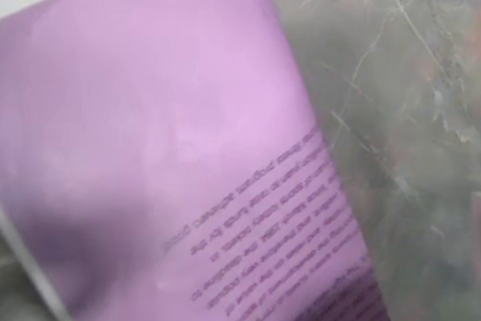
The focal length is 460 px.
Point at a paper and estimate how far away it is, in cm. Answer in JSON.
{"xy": [114, 92], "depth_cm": 10.9}
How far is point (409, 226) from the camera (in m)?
0.26
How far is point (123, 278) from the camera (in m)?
0.12
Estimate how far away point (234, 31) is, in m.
0.13
